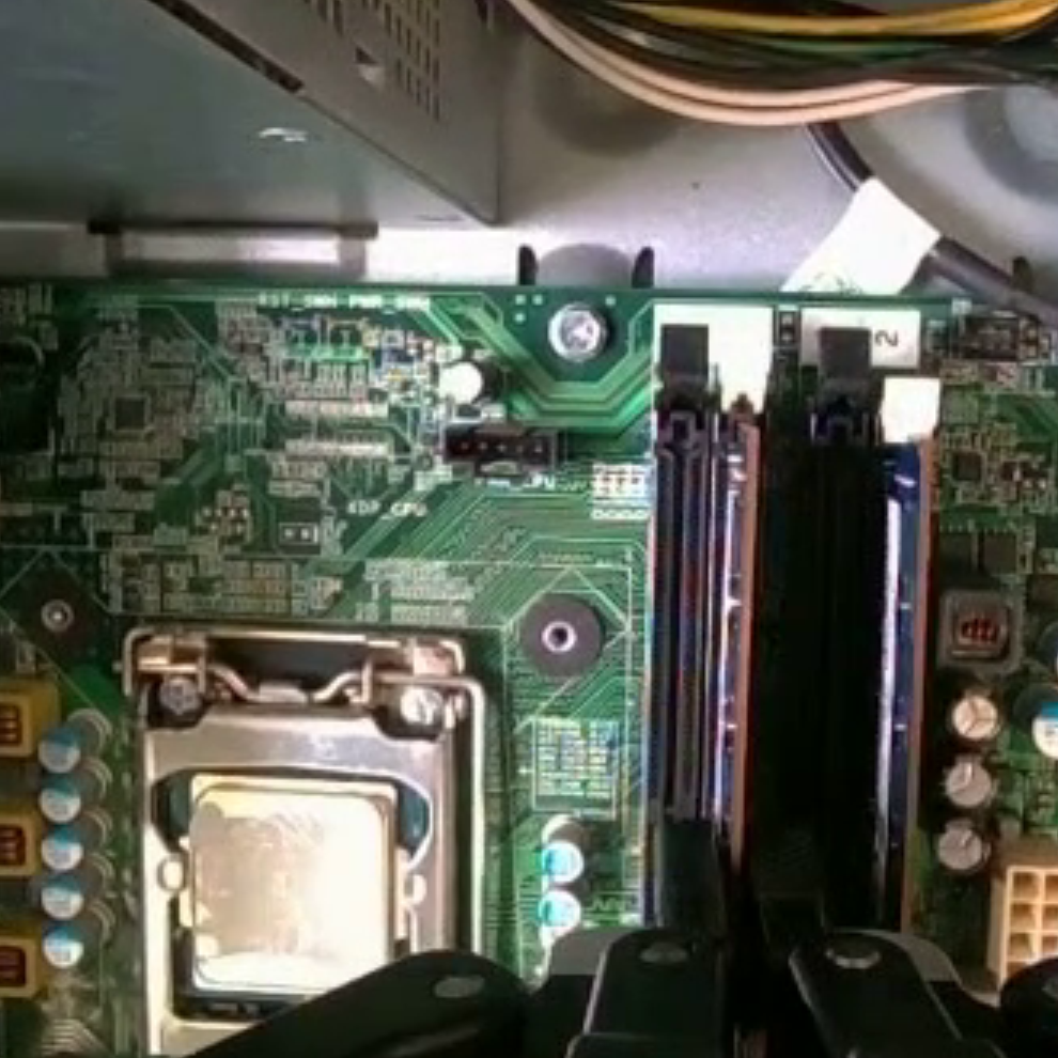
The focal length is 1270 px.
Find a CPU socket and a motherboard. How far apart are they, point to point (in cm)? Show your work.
CPU socket: at (306, 755), depth ≈ 18.2 cm
Motherboard: at (113, 665), depth ≈ 18.6 cm
Gap across the image ≈ 3.2 cm
Depth gap = 18.6 - 18.2 = 0.4 cm
Distance = √(gap across the image² + depth gap²) = √(3.2² + 0.4²) = 3.2 cm
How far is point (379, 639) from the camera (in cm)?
18.2
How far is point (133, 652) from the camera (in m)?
0.183
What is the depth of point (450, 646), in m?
0.182
